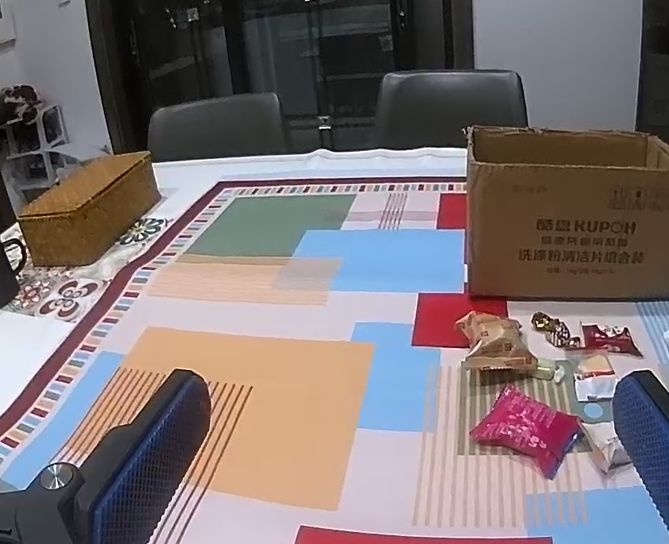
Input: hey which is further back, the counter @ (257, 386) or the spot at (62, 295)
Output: The spot at (62, 295) is the more distant one.
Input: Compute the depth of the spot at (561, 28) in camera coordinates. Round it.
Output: About 131 centimeters from the camera.
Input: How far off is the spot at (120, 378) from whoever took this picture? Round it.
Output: Somewhere near 47 centimeters.
